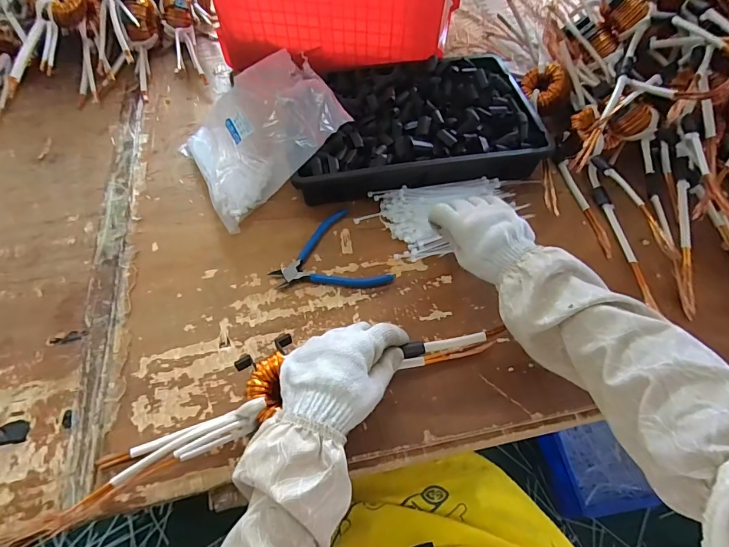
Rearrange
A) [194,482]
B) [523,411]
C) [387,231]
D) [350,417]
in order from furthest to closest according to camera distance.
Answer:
[387,231], [523,411], [194,482], [350,417]

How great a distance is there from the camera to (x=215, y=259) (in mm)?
542

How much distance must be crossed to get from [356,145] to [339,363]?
13.25 inches

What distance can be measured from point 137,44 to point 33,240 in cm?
42.9

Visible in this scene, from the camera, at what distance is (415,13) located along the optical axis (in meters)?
0.641

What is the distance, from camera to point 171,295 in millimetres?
513

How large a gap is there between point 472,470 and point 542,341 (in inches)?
7.15

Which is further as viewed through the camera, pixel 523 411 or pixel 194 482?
pixel 523 411

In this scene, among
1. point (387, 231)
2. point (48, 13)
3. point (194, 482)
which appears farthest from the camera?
point (48, 13)

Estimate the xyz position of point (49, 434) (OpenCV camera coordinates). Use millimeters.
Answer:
(-316, 162, 419)

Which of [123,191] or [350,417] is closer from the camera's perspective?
[350,417]

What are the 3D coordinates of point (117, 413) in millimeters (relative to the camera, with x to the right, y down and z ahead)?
(-257, 145, 434)

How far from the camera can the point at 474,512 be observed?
1.431ft

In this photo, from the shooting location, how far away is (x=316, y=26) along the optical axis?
0.678 metres

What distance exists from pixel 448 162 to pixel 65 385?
0.529 m

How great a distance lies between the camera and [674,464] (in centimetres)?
28.7

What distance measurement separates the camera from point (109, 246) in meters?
0.547

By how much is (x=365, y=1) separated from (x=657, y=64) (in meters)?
0.439

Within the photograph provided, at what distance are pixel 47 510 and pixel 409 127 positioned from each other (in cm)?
60.4

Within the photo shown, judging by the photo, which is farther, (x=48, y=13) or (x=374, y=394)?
(x=48, y=13)

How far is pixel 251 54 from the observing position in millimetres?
741

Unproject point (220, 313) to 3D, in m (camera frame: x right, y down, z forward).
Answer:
(-0.172, 0.048, 0.500)

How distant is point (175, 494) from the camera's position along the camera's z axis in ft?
1.296
